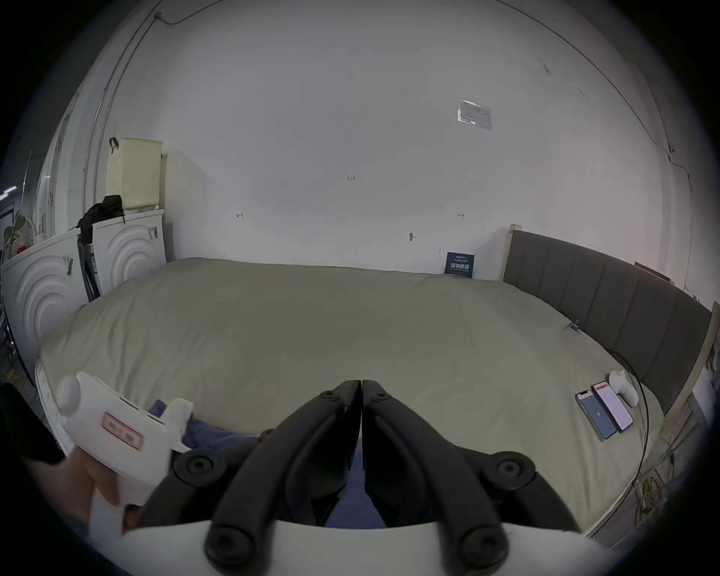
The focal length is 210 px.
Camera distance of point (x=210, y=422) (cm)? ~22.5 centimetres
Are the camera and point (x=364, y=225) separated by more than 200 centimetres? No
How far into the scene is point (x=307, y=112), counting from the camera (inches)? ~33.8 inches
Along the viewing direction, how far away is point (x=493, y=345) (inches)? ~18.1 inches
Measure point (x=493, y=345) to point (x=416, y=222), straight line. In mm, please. ~782 millimetres
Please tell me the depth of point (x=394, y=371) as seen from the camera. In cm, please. ~38.6 centimetres
